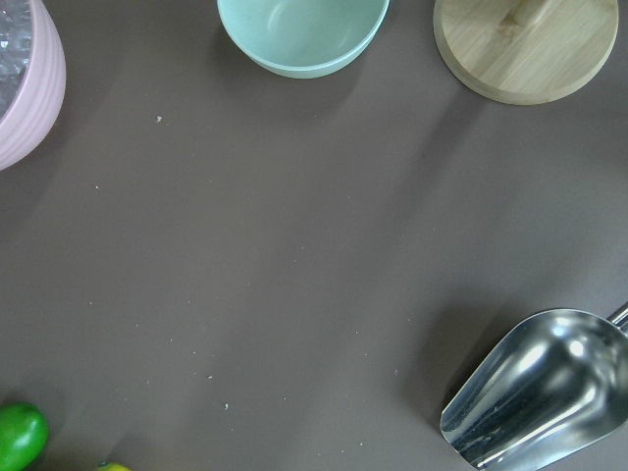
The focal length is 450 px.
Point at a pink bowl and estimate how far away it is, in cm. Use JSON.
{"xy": [26, 122], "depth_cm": 33.6}
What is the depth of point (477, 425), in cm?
34.6
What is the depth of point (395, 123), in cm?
39.1
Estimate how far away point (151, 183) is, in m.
0.40
